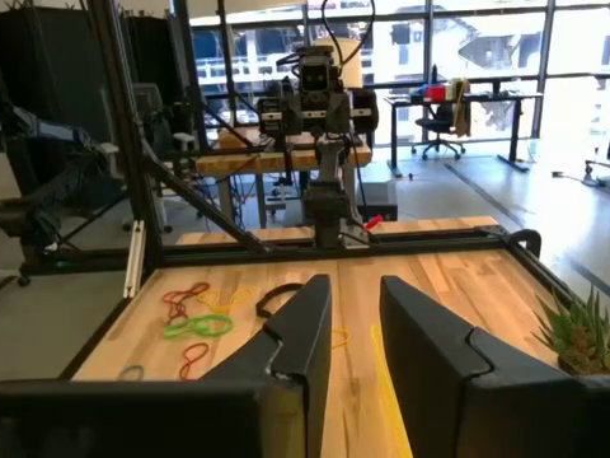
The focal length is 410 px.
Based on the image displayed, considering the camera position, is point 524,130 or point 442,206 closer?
point 442,206

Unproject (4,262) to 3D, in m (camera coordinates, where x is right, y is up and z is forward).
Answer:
(-1.585, -0.178, 2.246)

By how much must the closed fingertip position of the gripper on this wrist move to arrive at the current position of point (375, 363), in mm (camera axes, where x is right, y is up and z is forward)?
(79, -161, 441)

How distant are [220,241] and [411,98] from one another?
12.857 ft

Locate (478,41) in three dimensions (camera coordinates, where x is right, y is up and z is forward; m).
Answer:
(1.858, 2.006, 4.303)

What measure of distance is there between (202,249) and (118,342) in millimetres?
299

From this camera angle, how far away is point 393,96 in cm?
458.5

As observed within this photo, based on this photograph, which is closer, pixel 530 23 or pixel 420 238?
pixel 420 238

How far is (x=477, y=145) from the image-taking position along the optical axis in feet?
15.629

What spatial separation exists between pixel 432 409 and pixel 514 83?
16.859 ft

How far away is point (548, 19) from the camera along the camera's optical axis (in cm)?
413.5

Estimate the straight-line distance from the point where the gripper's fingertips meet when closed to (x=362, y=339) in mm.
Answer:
514

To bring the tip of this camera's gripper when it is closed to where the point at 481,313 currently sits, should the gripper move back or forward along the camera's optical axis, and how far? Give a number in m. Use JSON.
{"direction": "forward", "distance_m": 0.521}

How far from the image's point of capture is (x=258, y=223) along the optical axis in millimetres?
2770

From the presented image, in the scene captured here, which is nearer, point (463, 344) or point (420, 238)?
point (463, 344)

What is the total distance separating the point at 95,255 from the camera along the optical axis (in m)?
0.886

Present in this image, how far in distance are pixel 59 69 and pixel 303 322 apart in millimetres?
3288

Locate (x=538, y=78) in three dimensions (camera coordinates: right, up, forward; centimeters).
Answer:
(252.5, 163.0, 431.7)

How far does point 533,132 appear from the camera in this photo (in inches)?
178.00

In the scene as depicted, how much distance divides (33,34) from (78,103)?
45.8 centimetres

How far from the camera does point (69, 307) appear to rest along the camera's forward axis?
3.011ft

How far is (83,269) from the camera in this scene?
0.897m

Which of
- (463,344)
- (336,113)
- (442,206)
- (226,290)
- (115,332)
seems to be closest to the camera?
(463,344)

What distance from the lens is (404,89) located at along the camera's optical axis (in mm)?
4557

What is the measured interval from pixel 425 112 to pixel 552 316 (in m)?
4.360

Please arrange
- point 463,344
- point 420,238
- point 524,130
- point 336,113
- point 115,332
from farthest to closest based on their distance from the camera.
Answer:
point 524,130 → point 420,238 → point 115,332 → point 336,113 → point 463,344

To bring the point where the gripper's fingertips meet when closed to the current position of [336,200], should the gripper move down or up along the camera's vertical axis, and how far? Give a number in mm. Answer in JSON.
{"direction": "up", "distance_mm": 74}
